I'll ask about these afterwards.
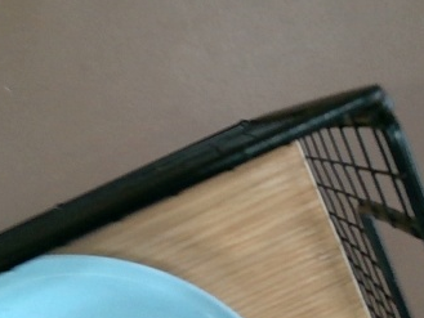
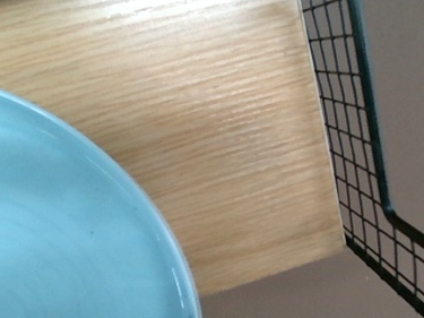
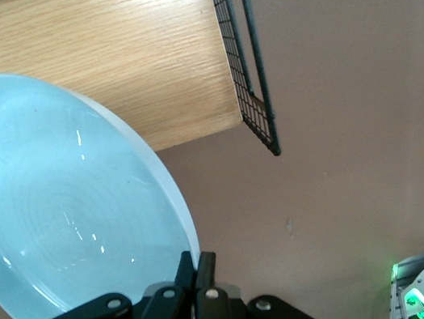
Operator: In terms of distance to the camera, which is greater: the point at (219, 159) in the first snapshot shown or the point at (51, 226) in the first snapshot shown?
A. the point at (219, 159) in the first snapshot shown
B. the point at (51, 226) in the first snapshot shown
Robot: B
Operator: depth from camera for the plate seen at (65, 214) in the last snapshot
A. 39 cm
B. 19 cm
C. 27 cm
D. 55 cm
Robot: B
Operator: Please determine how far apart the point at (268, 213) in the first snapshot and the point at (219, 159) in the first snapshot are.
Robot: 3 cm
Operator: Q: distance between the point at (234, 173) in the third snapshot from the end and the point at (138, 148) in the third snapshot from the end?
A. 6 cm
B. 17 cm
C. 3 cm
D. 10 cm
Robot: B
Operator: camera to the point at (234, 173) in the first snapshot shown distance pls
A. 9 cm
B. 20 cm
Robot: B
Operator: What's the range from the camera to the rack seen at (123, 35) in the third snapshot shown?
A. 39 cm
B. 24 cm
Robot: B
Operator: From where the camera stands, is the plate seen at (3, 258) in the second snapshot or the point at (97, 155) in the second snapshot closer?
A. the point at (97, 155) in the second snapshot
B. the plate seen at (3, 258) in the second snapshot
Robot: A
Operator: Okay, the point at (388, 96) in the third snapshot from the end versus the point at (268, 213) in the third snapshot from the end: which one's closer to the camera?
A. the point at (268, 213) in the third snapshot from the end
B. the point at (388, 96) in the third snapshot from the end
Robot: A
